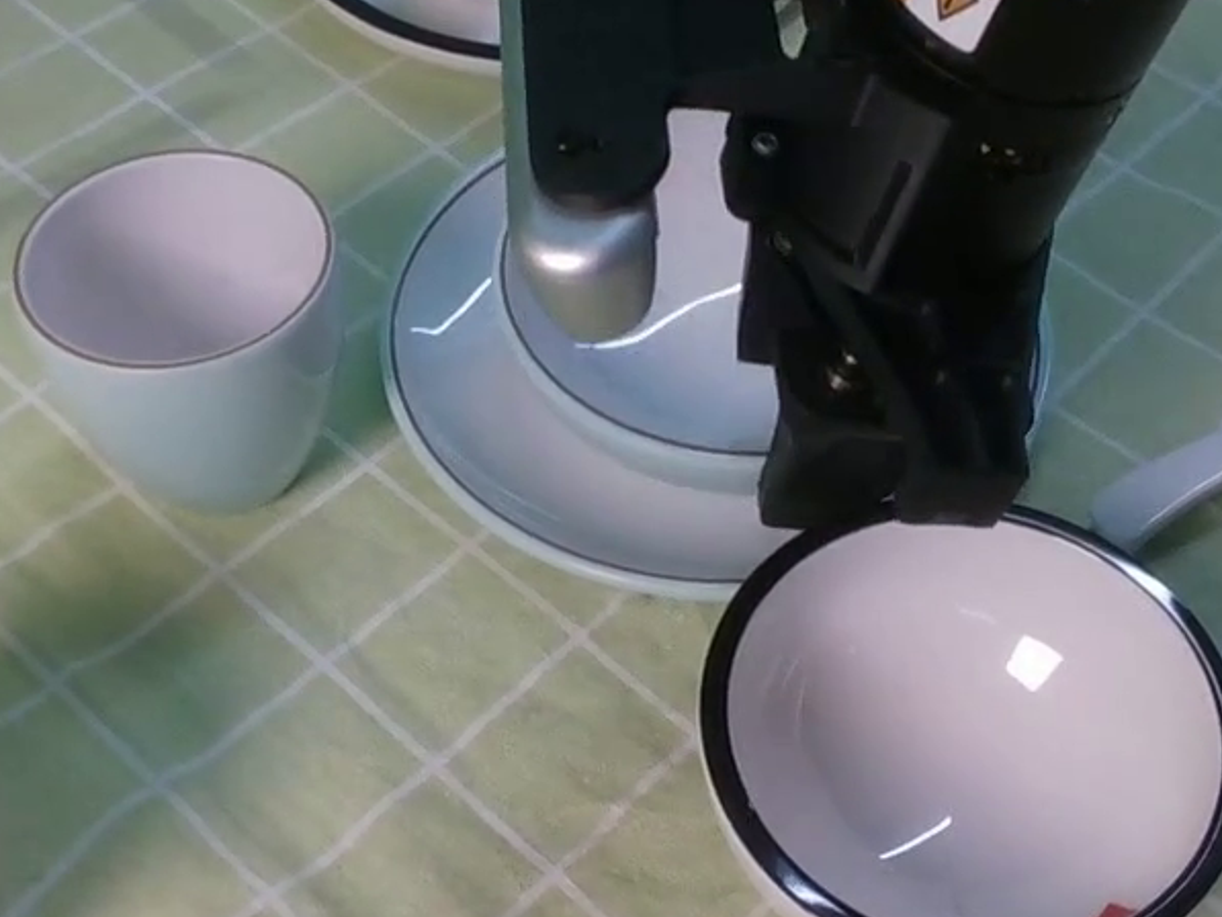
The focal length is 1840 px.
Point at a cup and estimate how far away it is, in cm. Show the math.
Pixel: (179, 254)
Endpoints: (170, 152), (188, 508)
Size in the image = √((188 − 170)² + (508 − 152)²) = 356 px
Actual size ≈ 8.8 cm
Distance = focal length × actual size ÷ size in the image = 1840 × 8.8 ÷ 356 = 45.5 cm
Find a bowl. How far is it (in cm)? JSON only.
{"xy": [969, 694], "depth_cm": 41.8}
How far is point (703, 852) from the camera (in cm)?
41.8
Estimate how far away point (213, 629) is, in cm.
45.1
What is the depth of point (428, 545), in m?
0.470
